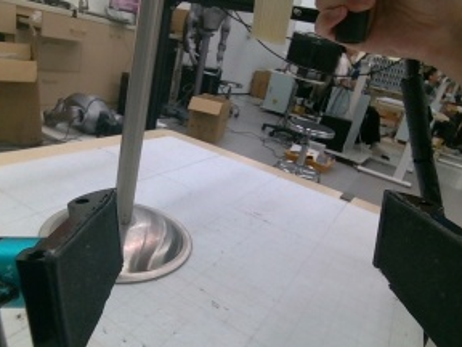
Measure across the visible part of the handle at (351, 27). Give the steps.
Physical span: about 2.3 cm
Edges: (336, 27), (368, 27)
Span in the image = 368 - 336 = 32 px
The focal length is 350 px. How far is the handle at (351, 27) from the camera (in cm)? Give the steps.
Depth = focal length * physical span / span in the image = 350 * 2.3 / 32 = 25.2 cm
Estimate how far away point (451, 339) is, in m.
0.072
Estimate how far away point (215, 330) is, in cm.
26.7
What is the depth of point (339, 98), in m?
3.581
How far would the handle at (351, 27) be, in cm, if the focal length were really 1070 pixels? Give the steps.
Depth = focal length * physical span / span in the image = 1070 * 2.3 / 32 = 76.9 cm
